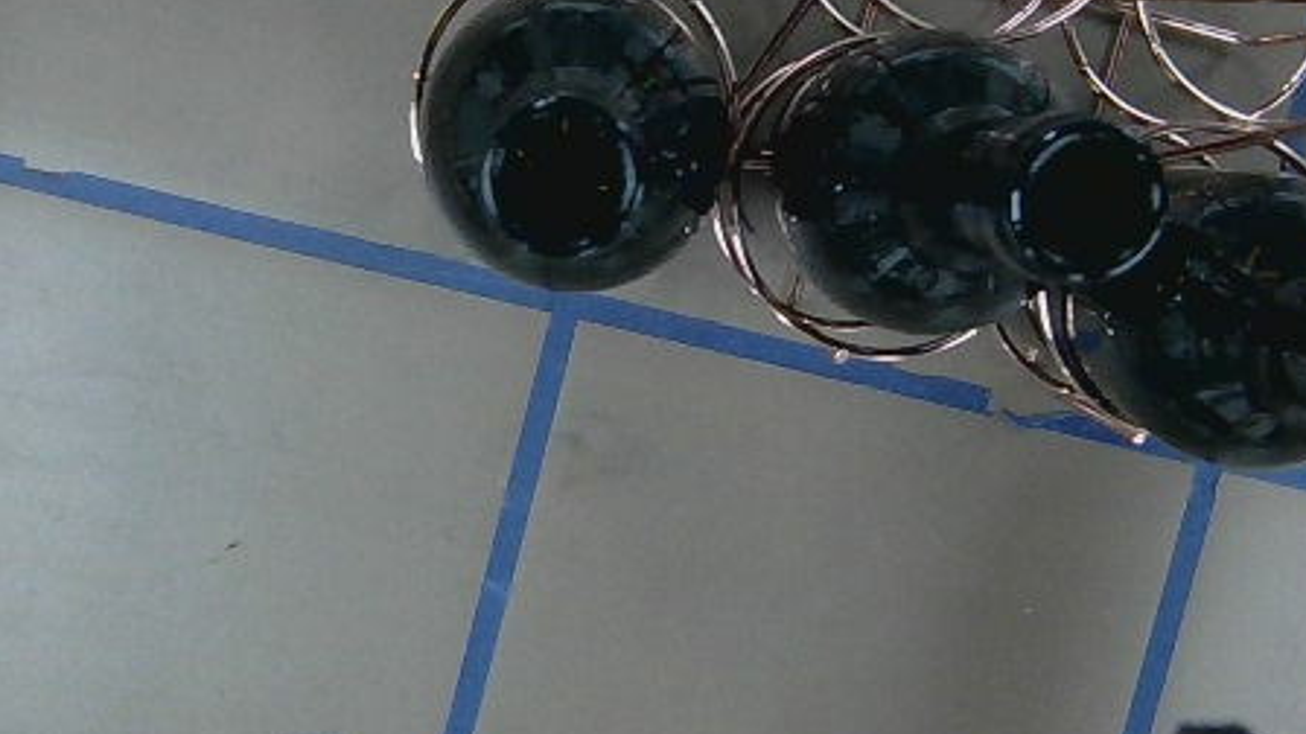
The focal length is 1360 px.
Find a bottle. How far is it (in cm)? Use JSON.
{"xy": [940, 190], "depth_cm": 27.6}
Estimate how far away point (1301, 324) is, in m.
0.28
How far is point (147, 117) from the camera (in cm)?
46.1
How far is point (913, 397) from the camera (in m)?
0.48
